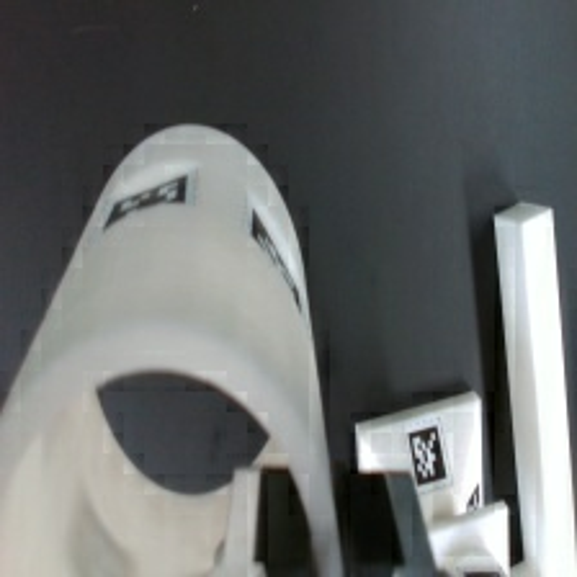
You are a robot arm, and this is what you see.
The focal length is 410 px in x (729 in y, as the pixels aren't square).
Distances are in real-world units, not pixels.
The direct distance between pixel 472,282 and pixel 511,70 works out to 0.082 meters.
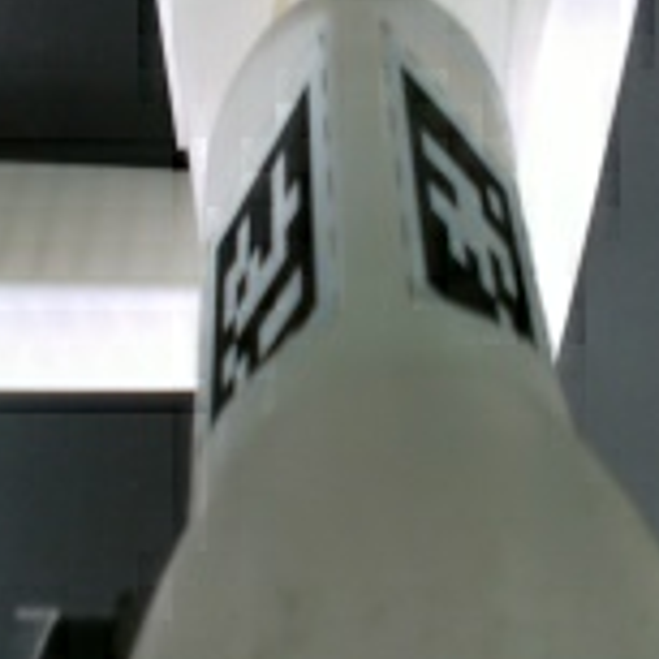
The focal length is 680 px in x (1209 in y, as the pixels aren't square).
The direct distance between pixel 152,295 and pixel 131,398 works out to 0.064 meters.
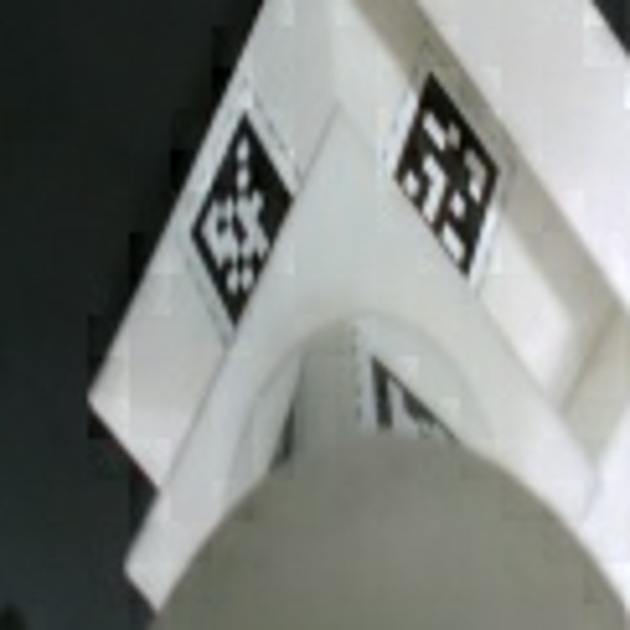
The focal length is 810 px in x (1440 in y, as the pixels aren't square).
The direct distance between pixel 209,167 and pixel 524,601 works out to 0.128 meters.
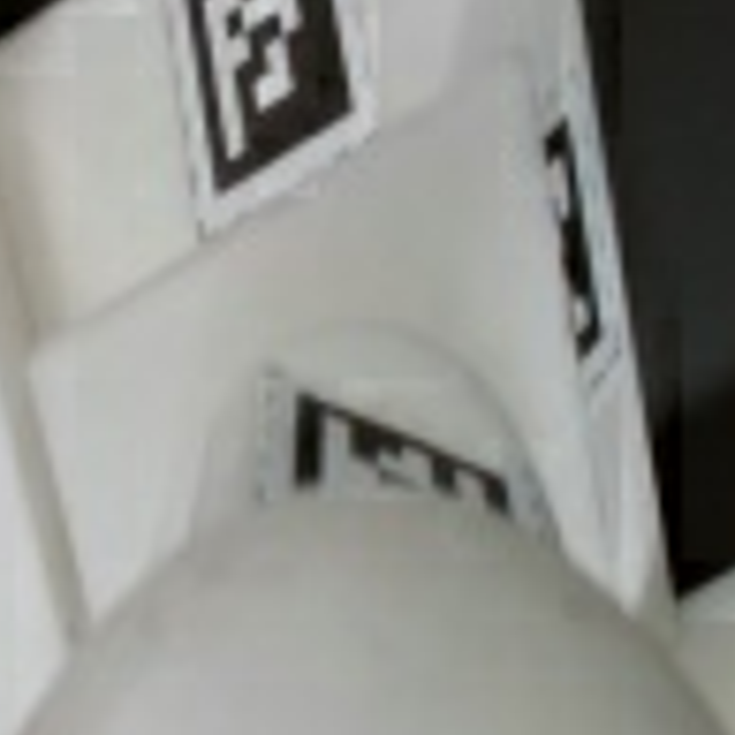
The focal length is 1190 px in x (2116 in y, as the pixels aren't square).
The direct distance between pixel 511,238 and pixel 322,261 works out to 0.021 meters.
